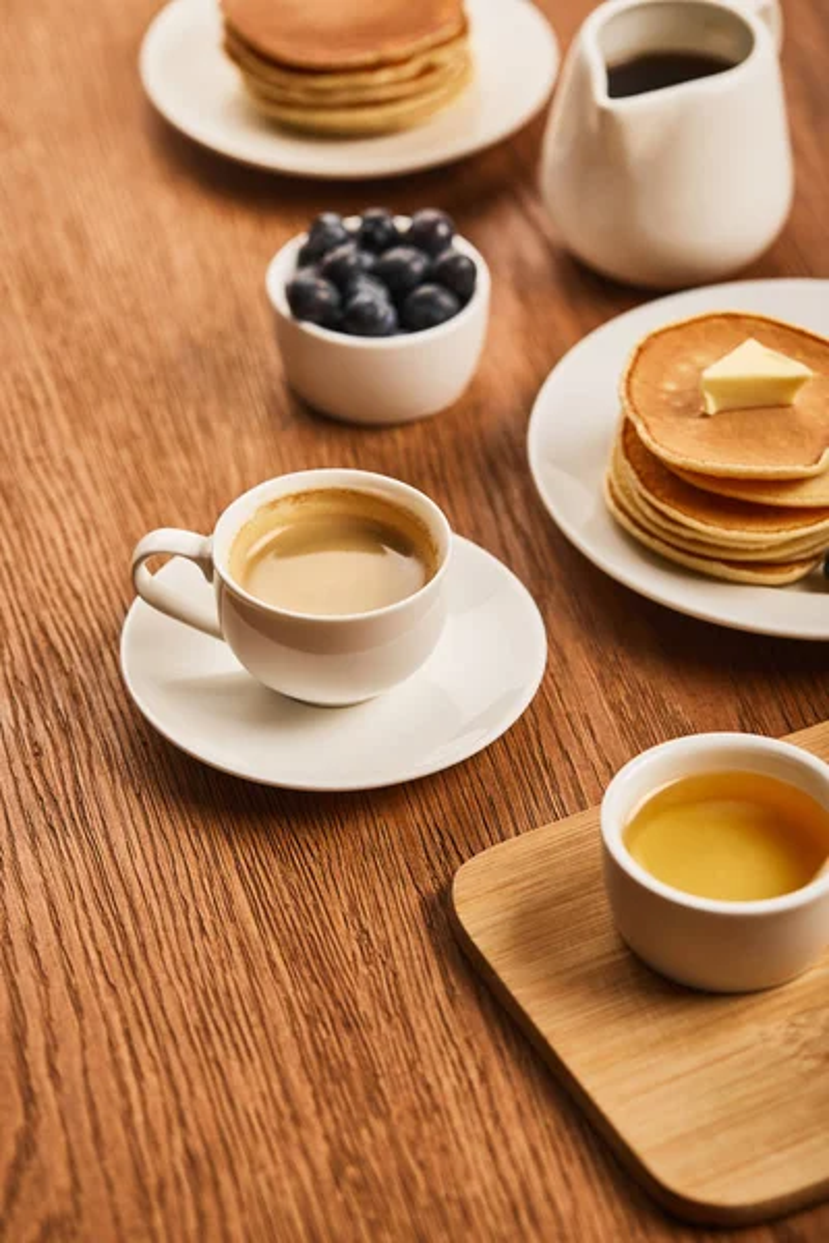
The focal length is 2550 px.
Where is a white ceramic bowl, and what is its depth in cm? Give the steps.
Position in the image: (378, 359)
Edges: (278, 344), (477, 361)
Span in the image = √((477 - 278)² + (361 - 344)²) = 200 px
True span ≈ 7.7 cm
Distance from the camera = focal length × true span / span in the image = 2550 × 7.7 / 200 = 98.2 cm
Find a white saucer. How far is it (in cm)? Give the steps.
Position in the image: (361, 732)
Edges: (141, 711), (539, 674)
Span in the image = √((539 - 141)² + (711 - 674)²) = 400 px
True span ≈ 13.5 cm
Distance from the camera = focal length × true span / span in the image = 2550 × 13.5 / 400 = 86.1 cm
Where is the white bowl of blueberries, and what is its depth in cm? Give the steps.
Position in the image: (380, 313)
Edges: (274, 313), (488, 315)
Span in the image = √((488 - 274)² + (315 - 313)²) = 214 px
True span ≈ 8.3 cm
Distance from the camera = focal length × true span / span in the image = 2550 × 8.3 / 214 = 98.9 cm
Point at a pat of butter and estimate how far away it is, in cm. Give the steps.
Position in the image: (753, 380)
Edges: (703, 388), (811, 371)
Span in the image = √((811 - 703)² + (388 - 371)²) = 109 px
True span ≈ 3.9 cm
Distance from the camera = focal length × true span / span in the image = 2550 × 3.9 / 109 = 91.2 cm
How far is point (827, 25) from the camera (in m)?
1.257
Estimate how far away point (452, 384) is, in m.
1.001
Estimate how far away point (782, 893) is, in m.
0.768
